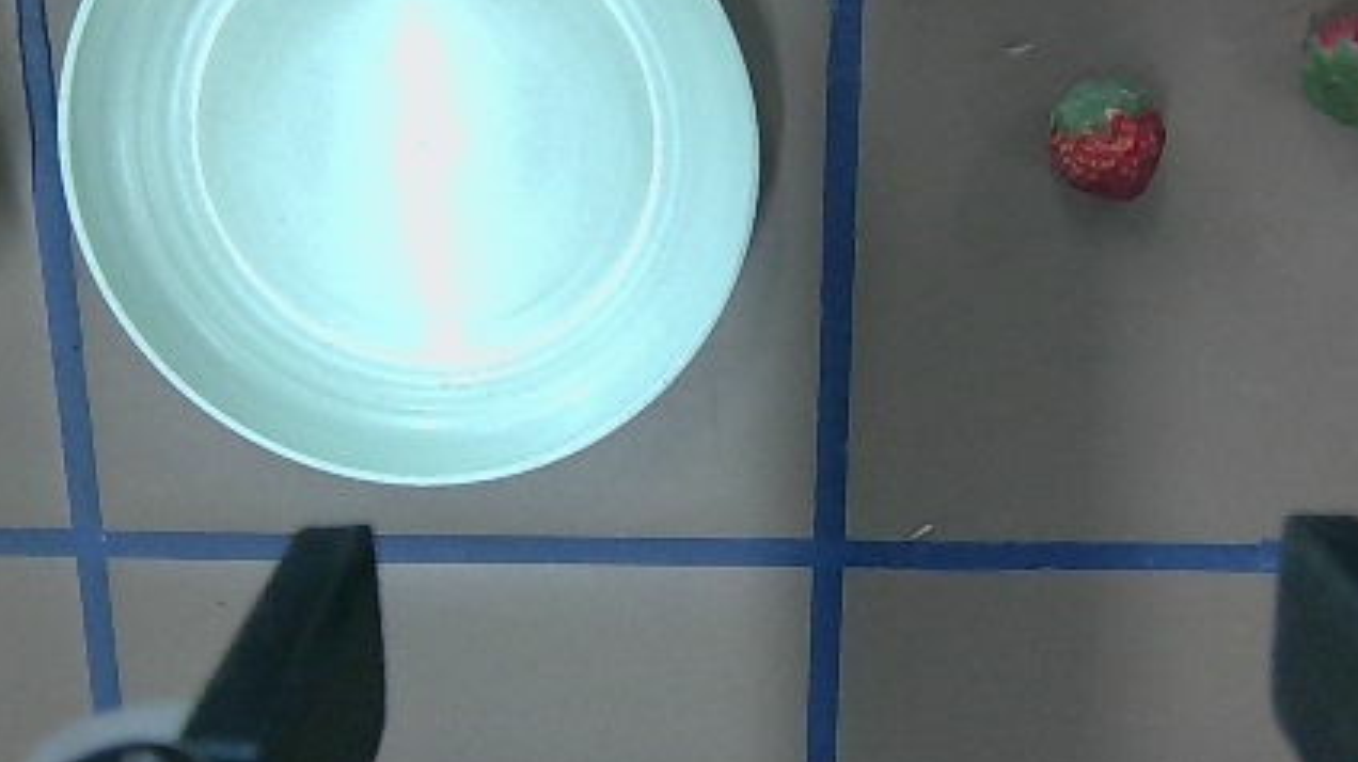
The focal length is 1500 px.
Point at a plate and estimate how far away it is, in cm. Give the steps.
Position in the image: (411, 110)
Endpoints: (62, 142), (757, 142)
Span in pixels = 757 - 62 = 695 px
Real span ≈ 19.7 cm
Depth = focal length * real span / span in pixels = 1500 * 19.7 / 695 = 42.5 cm
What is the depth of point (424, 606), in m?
0.488
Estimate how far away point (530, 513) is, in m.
0.478
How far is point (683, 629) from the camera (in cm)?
48.8
